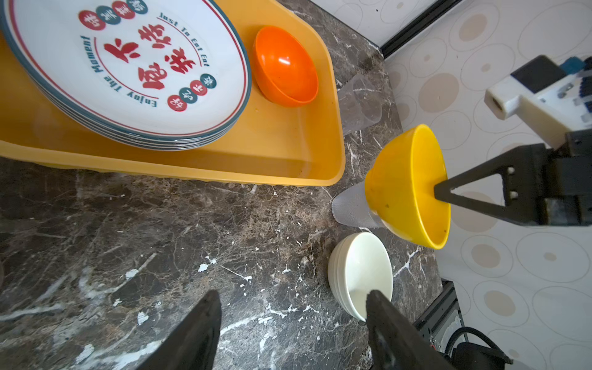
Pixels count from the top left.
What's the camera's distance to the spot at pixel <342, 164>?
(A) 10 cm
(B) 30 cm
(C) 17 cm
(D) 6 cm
(B)
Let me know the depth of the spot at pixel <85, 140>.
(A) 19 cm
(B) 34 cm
(A)
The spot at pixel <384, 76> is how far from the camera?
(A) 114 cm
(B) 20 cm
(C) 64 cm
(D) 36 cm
(C)
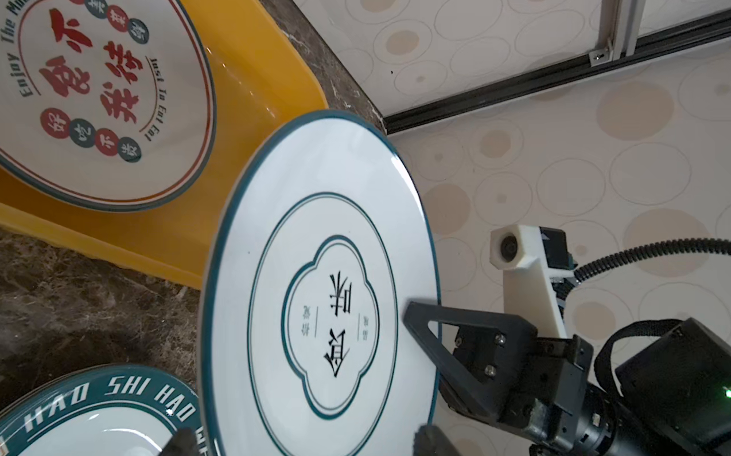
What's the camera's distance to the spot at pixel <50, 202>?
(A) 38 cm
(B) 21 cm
(B)
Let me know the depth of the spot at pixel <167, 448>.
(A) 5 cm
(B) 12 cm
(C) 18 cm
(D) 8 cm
(D)
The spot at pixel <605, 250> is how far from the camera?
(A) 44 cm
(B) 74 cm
(B)
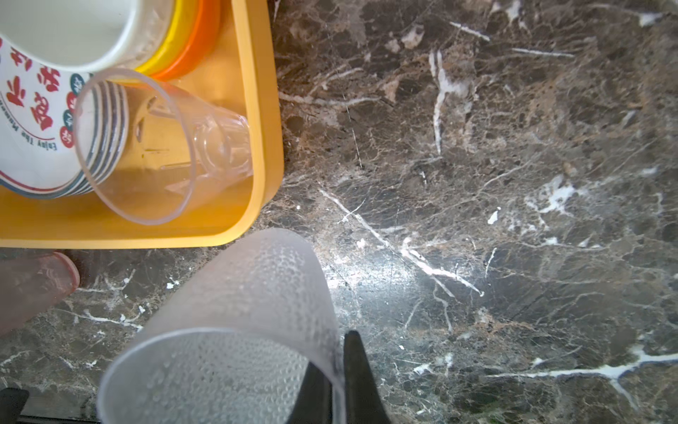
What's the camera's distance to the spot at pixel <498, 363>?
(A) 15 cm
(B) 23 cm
(B)
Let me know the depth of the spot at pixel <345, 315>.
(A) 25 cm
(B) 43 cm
(A)
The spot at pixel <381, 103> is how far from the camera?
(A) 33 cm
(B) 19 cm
(B)
